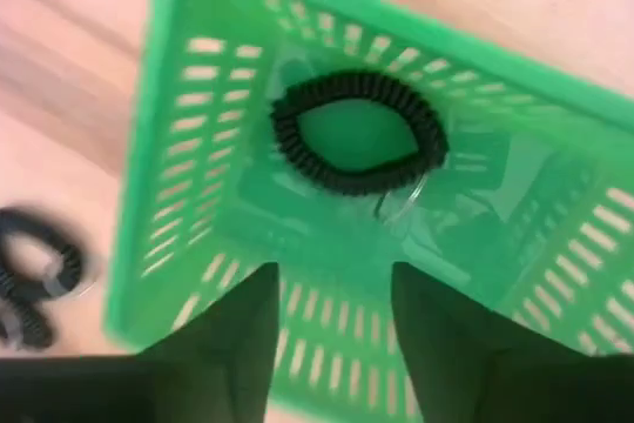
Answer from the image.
Horizontally, the green basket @ (x=538, y=223) falls on this side of the gripper in the photo: right
Carrying the black coiled keychain @ (x=353, y=84) to the green basket @ (x=538, y=223) means a horizontal move to the right in the frame.
The vertical direction in the image that takes the gripper toward the black coiled keychain @ (x=353, y=84) is up.
